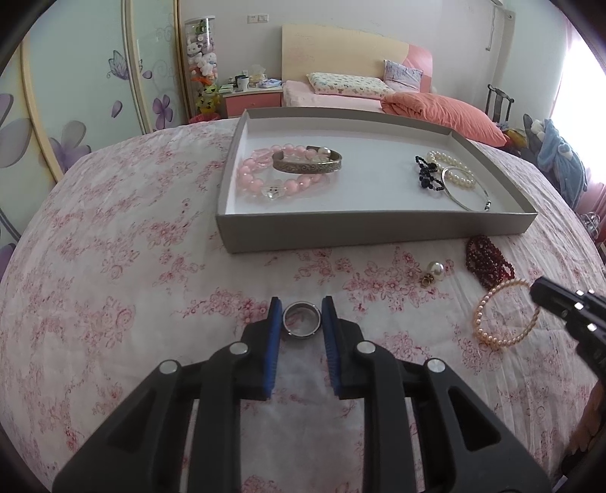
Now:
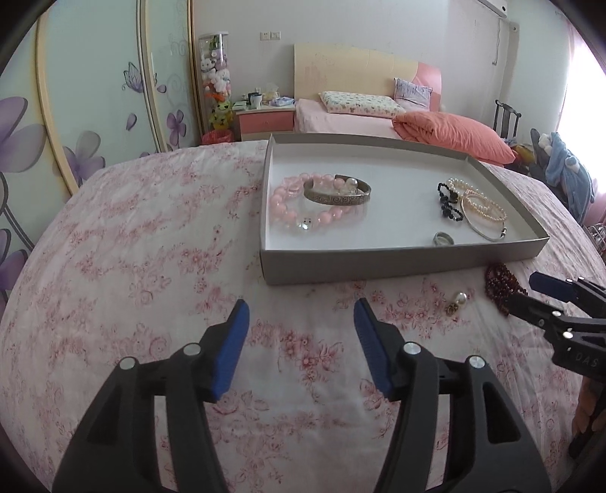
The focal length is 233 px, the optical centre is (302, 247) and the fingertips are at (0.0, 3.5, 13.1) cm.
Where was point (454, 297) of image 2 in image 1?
[429, 268]
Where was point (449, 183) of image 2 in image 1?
[430, 155]
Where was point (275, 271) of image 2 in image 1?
[234, 238]
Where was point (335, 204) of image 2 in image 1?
[302, 172]
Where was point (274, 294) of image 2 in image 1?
[235, 262]
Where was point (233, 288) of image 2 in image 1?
[195, 257]
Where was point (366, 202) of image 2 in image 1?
[336, 170]
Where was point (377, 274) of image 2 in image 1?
[344, 242]
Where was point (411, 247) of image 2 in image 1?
[381, 211]
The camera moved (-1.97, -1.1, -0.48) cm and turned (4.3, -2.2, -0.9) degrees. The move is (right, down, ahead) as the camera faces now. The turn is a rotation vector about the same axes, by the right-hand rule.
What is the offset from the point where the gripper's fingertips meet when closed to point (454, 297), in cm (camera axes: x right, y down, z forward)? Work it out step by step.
Match in image 1: (429, 268)
Lens distortion: too large to triangulate
Depth by eye ~ 14.7 cm
Right of the camera ~ 11.6 cm
Down from the camera ~ 3.8 cm
Offset = (right, down, depth) - fingertips = (11.6, 3.8, 14.7) - (0.0, 3.5, 13.1) = (11.6, 0.3, 1.6) cm
Is that point where the fingertips would close? no
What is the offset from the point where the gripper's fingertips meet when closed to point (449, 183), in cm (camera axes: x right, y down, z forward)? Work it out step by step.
Match in image 1: (430, 155)
Lens distortion: too large to triangulate
Depth by eye ~ 25.9 cm
Right of the camera ~ 19.9 cm
Down from the camera ~ -8.6 cm
Offset = (right, down, depth) - fingertips = (19.9, -8.6, 25.9) - (0.0, 3.5, 13.1) = (19.9, -12.1, 12.8) cm
Is that point where the fingertips would close? no
